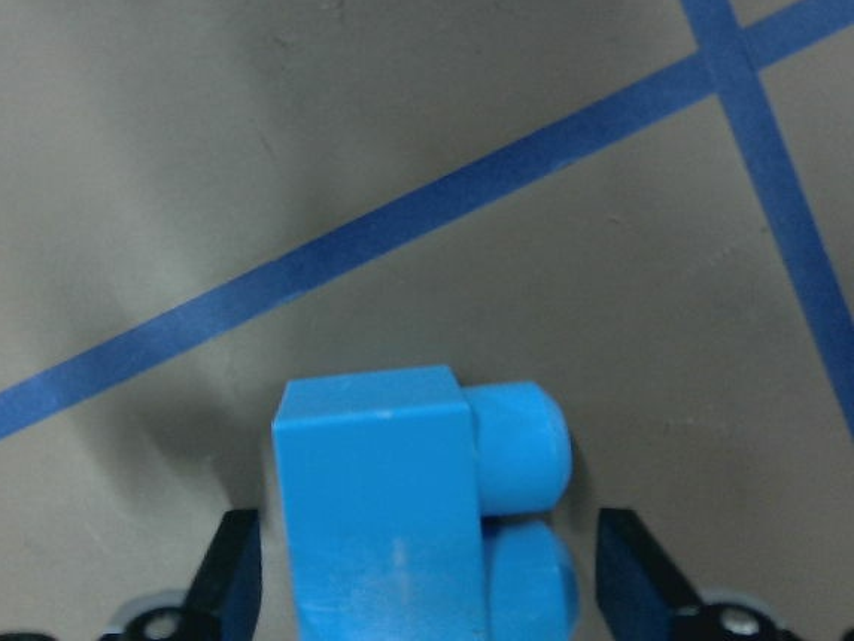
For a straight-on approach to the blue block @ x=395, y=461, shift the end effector 1.0 cm left and 2.9 cm up.
